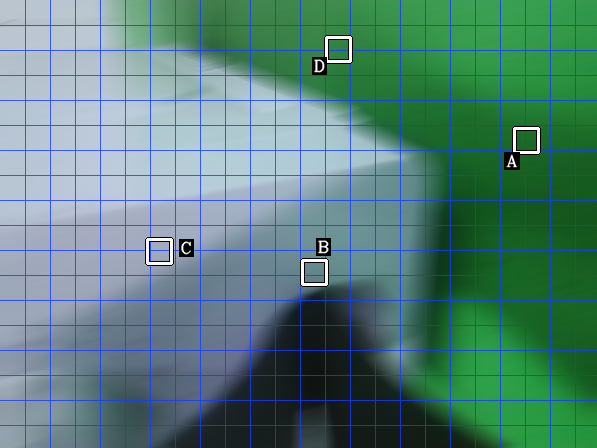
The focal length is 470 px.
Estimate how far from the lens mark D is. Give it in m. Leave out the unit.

0.160

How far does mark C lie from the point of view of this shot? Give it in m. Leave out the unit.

0.088

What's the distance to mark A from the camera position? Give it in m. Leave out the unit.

0.103

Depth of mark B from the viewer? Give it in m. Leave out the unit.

0.106

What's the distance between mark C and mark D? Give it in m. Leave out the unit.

0.103

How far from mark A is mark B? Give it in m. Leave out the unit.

0.055

